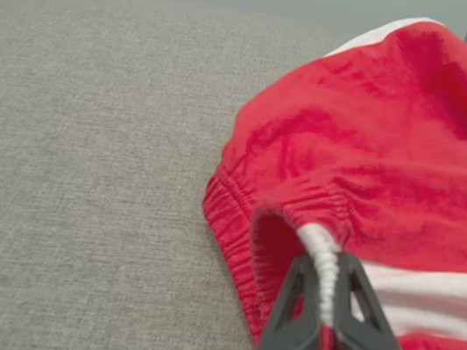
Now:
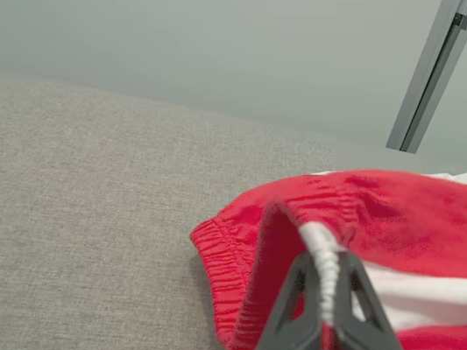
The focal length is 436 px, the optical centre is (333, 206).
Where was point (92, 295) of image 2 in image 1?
[134, 210]
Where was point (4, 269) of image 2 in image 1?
[33, 180]
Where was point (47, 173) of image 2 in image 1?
[81, 75]
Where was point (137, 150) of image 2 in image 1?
[182, 50]
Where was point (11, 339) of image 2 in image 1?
[40, 262]
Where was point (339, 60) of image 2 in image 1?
out of view
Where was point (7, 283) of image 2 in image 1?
[35, 196]
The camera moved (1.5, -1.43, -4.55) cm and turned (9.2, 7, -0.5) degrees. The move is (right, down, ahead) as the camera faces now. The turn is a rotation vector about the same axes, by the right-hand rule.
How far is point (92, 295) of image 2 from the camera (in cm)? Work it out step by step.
In image 1: (134, 210)
Lens distortion: small
Without the rotation = (134, 210) rotated by (-9.2, -7, 0.5) degrees = (61, 281)
Parallax in x = 61 − 92 = -31 px
Pixels from centre = 61 − 333 = -272 px
Depth = (focal length × move right − pixels from centre × move ahead) ÷ parallax = (436 × 1.5 − (-272) × (-4.55)) ÷ (-31) = (654 − 1237.6) ÷ (-31) = -583.6 ÷ (-31) = 18.8 cm
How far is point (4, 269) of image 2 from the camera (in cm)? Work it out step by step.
In image 1: (33, 180)
Lens distortion: too large to triangulate
Estimated depth ≈ 19.5 cm
